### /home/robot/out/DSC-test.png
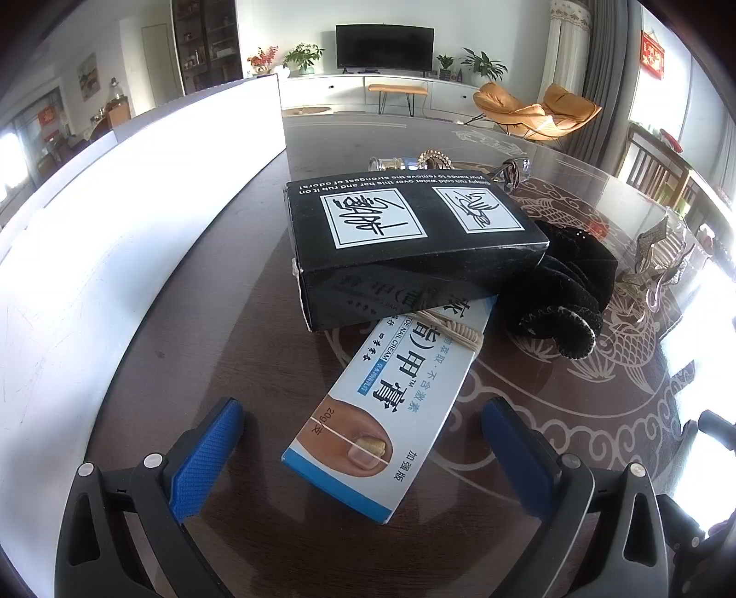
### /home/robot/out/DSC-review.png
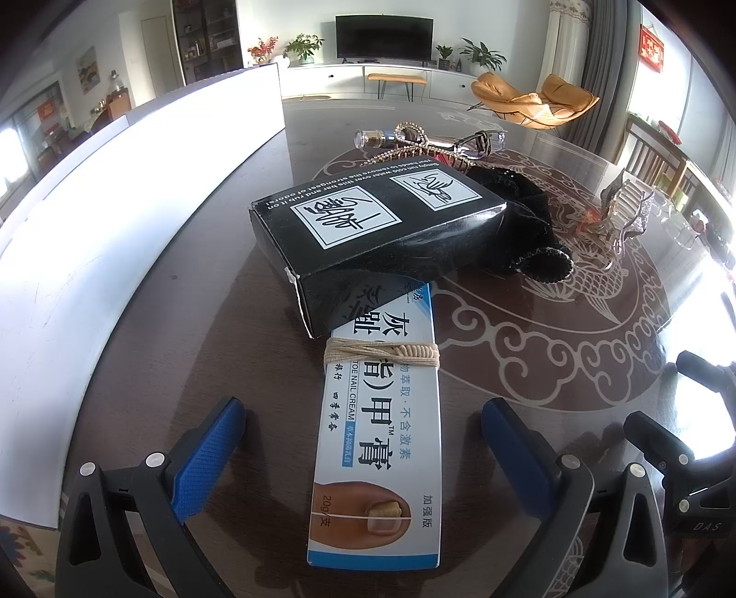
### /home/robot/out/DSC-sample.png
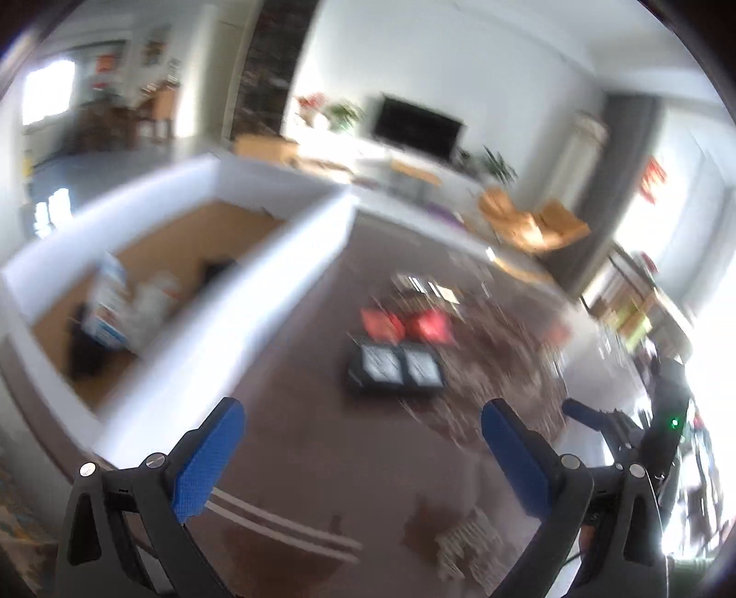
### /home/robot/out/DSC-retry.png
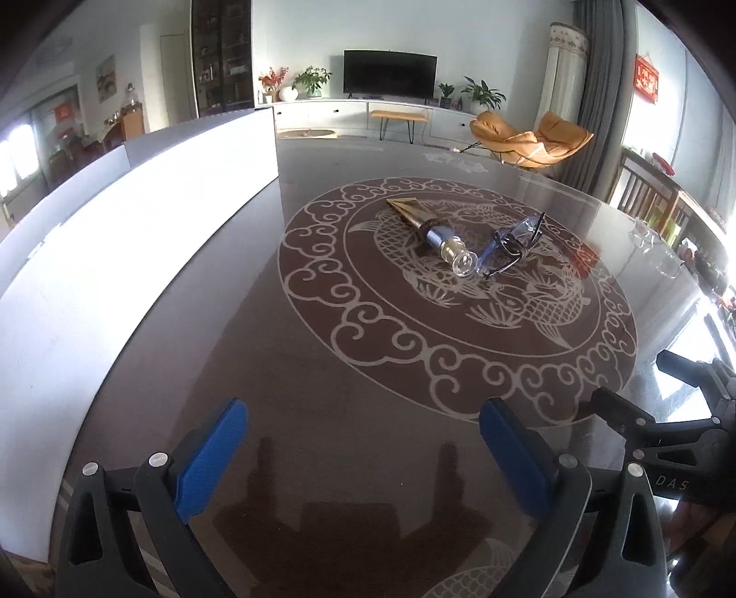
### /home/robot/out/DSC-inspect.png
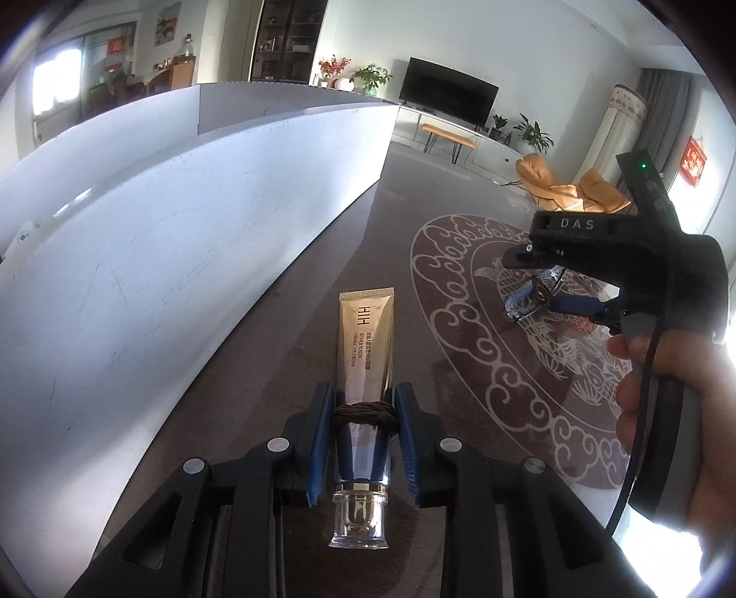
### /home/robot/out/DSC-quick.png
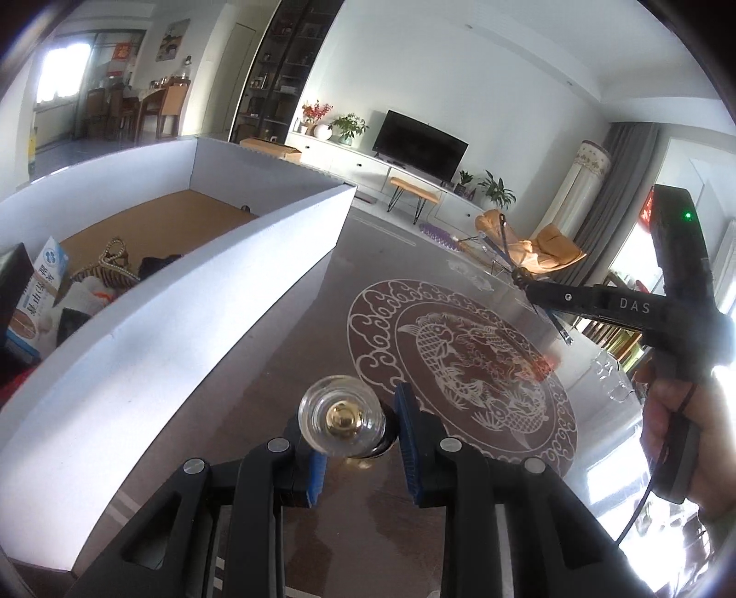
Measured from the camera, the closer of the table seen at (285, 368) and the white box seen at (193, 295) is the white box.
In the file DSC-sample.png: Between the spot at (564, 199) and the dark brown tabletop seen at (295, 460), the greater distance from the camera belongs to the spot at (564, 199).
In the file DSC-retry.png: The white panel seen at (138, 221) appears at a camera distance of 14.0cm.
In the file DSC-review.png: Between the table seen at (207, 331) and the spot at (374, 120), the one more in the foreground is the table seen at (207, 331).
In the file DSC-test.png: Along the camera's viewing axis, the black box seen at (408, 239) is 10.3cm out.
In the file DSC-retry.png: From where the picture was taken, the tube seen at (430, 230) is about 21.4cm away.
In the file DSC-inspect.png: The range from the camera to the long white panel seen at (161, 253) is 7.0cm.
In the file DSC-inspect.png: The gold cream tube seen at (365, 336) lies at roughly 12.5cm from the camera.
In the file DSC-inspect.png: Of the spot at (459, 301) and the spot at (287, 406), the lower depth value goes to the spot at (287, 406).
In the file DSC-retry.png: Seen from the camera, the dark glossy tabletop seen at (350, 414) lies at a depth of 13.4cm.
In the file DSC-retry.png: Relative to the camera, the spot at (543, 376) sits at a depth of 14.8cm.
